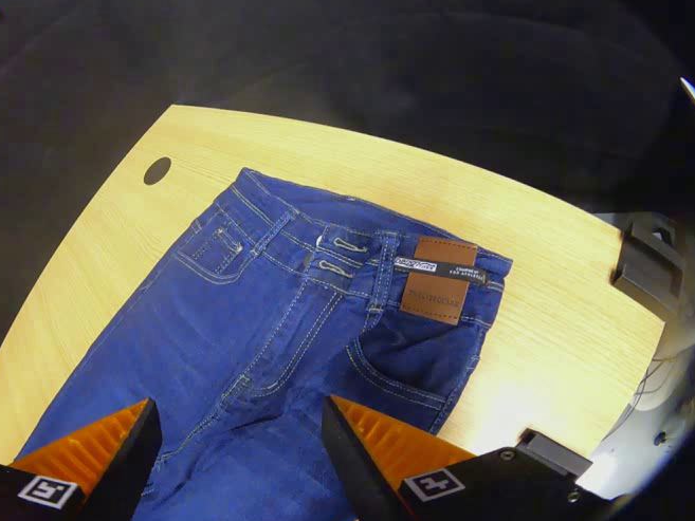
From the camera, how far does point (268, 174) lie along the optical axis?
1.096 feet

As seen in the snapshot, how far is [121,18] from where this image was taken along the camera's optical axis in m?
0.298

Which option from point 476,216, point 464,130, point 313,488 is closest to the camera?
point 313,488

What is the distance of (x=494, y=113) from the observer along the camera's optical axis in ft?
2.118

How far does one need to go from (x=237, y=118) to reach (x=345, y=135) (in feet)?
0.562

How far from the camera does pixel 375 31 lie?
512 millimetres

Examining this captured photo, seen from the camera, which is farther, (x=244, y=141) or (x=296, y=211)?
(x=244, y=141)

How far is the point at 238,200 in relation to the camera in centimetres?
31.7

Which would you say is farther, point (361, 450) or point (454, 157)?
point (454, 157)

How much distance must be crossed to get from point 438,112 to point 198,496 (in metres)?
0.820

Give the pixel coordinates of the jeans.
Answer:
(271, 327)

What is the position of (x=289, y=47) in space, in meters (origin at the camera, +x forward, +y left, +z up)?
(0.501, 0.067, 0.439)

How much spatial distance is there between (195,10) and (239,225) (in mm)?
455

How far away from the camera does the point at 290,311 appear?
0.242m

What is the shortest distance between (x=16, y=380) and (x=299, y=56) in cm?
81.6

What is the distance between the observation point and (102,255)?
1.174ft

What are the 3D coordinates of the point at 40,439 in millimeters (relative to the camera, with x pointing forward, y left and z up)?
(242, 364, -278)

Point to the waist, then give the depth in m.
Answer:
(355, 247), 0.247 m

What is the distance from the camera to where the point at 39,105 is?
0.269 meters
